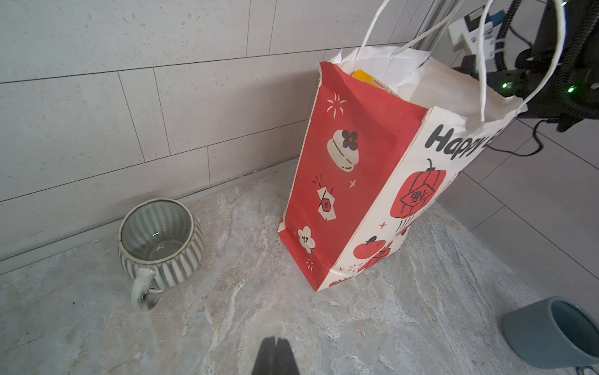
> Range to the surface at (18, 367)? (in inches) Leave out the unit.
8.3
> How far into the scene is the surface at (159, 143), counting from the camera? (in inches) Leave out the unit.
13.3
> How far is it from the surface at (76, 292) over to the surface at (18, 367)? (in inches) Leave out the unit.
3.2
